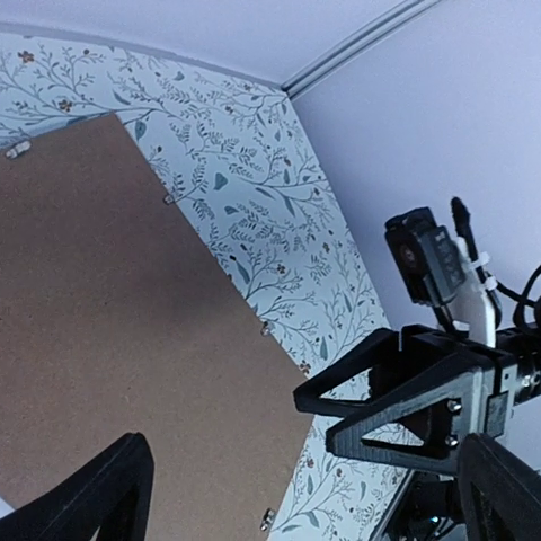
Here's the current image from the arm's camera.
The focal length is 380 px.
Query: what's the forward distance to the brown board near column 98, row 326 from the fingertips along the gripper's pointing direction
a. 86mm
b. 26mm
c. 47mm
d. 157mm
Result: d
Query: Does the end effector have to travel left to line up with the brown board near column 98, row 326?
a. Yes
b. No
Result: a
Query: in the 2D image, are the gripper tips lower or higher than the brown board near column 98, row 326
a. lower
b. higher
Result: a
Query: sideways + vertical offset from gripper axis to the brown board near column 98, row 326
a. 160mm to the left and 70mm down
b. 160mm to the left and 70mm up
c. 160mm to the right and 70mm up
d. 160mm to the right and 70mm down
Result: a
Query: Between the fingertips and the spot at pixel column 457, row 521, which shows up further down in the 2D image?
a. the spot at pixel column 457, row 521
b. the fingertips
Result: a
